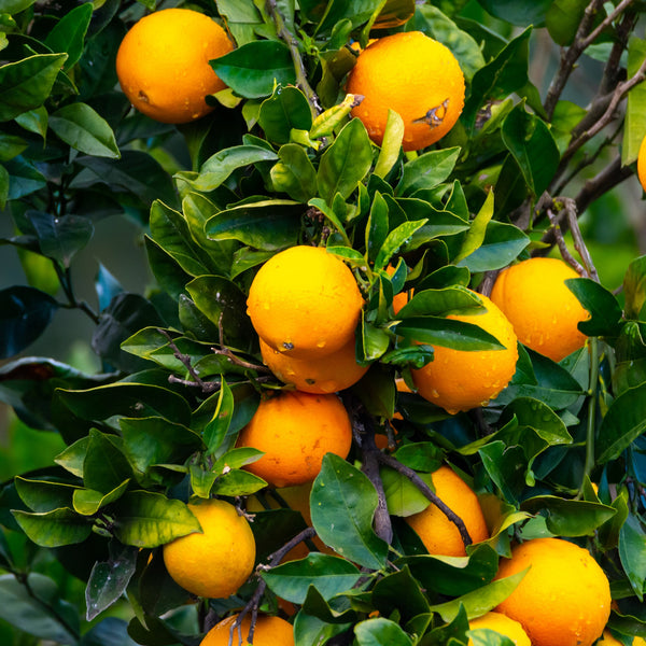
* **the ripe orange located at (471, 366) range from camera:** 85 cm
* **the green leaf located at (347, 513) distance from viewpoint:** 82 cm
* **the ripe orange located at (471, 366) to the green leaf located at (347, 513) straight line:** 12 cm
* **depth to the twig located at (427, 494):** 85 cm
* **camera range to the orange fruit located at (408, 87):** 91 cm
